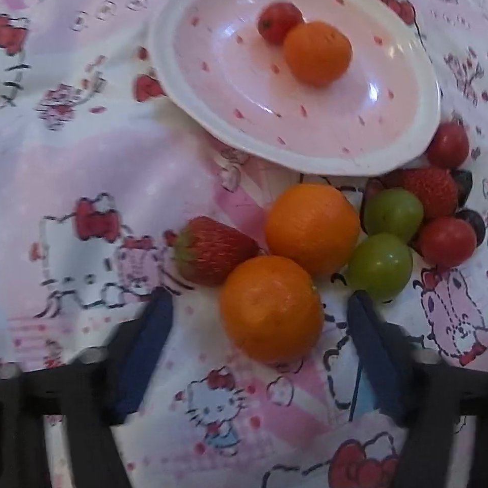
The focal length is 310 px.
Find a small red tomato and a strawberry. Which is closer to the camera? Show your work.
Small red tomato: at (280, 17), depth ≈ 17.6 cm
Strawberry: at (207, 248), depth ≈ 12.3 cm
Comparison: 12.3 < 17.6
Closer: strawberry
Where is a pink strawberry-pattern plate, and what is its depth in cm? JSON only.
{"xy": [364, 125], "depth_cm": 18.9}
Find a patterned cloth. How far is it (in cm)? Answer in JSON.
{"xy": [30, 175], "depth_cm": 12.4}
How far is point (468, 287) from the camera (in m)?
0.15
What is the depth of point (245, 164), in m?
0.16
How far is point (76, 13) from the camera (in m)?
0.16
